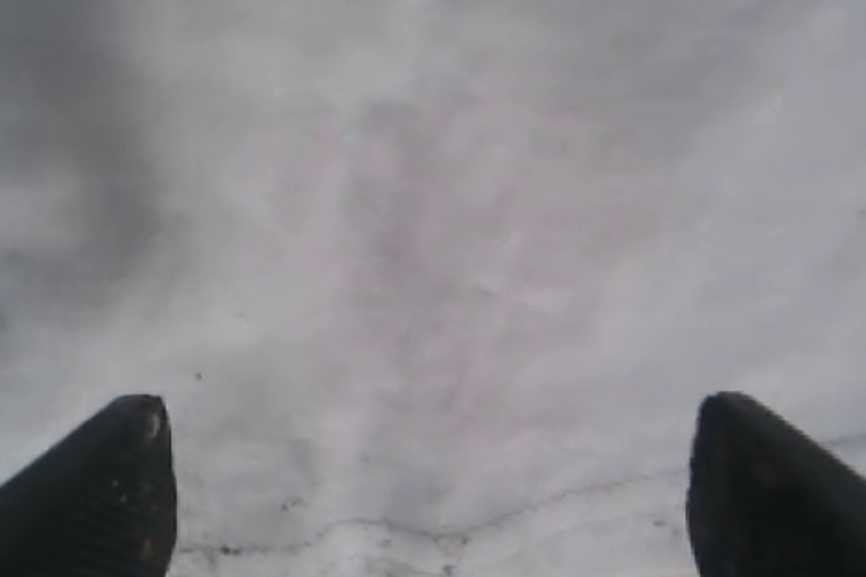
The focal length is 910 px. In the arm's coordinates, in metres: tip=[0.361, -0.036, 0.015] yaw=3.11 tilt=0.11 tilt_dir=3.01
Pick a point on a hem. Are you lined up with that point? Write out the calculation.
Hem: at (397, 548)
Spot straight below the gripper: (412, 335)
Error right in the picture: about -0.003 m
Error up in the picture: about -0.042 m
Picture right, in the arm's axes = (cos(yaw), sin(yaw)) = (cos(3.11), sin(3.11)) = (-1.000, 0.032)
Picture up, in the arm's axes = (-sin(yaw), cos(yaw)) = (-0.032, -1.000)
Move = error right * picture right + error up * picture up = -0.003 * (-1.000, 0.032) + (-0.042) * (-0.032, -1.000) = (0.004, 0.042) m
Target = tip + move = (0.361, -0.036) + (0.004, 0.042) = (0.365, 0.006) m
Distance to move = sqrt(0.004^2 + 0.042^2) = 0.042 m
Lined up (within 0.02 m)? 0.042 >= 0.02, so no
